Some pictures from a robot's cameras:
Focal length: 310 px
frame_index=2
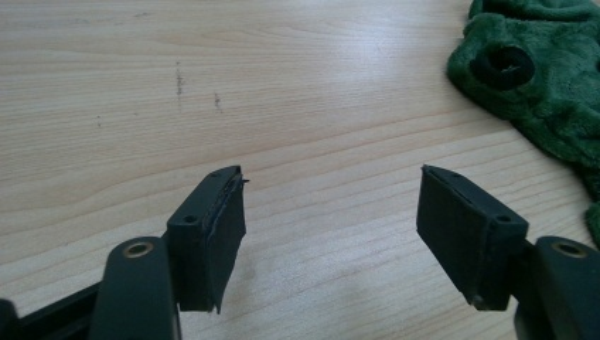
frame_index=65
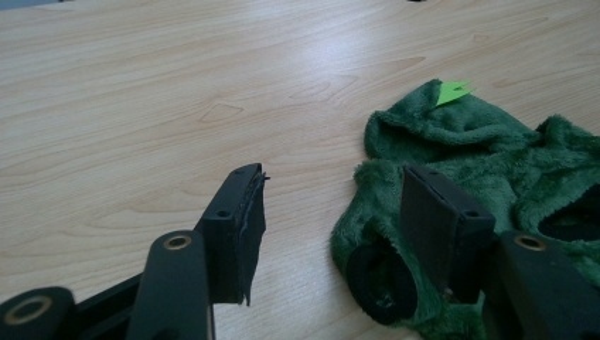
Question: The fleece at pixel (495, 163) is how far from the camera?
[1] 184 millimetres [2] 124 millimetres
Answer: 1

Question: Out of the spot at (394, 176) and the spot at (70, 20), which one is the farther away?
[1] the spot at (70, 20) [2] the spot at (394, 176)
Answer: 1

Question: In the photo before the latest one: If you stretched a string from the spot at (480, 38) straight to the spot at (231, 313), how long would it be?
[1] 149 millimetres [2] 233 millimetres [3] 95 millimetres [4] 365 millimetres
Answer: 2

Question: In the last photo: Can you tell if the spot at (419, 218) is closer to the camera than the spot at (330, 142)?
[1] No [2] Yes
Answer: 2

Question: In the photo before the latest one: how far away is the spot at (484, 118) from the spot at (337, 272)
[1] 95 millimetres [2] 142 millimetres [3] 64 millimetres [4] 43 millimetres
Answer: 2

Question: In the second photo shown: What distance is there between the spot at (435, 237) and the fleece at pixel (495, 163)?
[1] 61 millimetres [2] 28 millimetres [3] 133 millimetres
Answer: 3

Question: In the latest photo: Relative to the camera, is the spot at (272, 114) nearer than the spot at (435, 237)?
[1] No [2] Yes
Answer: 1

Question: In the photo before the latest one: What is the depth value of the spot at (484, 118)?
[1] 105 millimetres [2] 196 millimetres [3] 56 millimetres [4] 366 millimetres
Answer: 2

